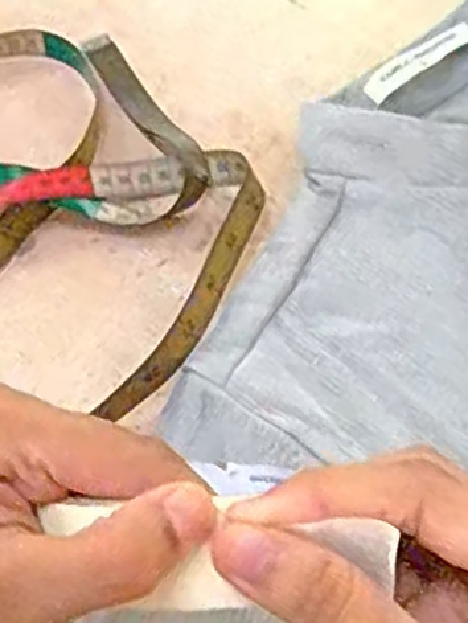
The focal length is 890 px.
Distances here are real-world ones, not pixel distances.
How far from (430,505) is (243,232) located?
22.6 centimetres

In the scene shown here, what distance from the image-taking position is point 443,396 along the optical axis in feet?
1.24

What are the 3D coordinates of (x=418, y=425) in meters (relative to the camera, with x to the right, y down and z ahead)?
(0.076, 0.047, 0.370)

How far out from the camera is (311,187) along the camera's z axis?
0.43 metres

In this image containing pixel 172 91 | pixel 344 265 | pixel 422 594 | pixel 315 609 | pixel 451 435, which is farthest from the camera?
pixel 172 91

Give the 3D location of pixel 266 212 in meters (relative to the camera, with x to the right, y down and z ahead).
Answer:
(0.016, -0.048, 0.430)

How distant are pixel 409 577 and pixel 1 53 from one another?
1.238 feet

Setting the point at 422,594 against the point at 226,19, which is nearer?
the point at 422,594

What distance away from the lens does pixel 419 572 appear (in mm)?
233

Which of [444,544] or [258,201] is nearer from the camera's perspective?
[444,544]

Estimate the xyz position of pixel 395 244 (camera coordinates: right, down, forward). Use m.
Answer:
(0.075, -0.031, 0.414)

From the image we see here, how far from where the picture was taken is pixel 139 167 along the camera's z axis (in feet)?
1.46

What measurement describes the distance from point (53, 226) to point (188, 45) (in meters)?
0.14

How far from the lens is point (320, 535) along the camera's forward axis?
0.20m

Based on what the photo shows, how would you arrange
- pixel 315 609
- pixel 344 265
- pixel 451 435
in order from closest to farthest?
pixel 315 609 → pixel 451 435 → pixel 344 265

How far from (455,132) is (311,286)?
0.11m

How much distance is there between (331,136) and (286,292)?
0.09 m

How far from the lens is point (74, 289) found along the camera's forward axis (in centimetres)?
41.3

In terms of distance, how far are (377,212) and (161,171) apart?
109 millimetres

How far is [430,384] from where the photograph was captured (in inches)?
14.97

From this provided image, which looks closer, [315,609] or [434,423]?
[315,609]

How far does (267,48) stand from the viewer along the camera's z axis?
1.641 ft

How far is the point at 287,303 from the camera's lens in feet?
1.29
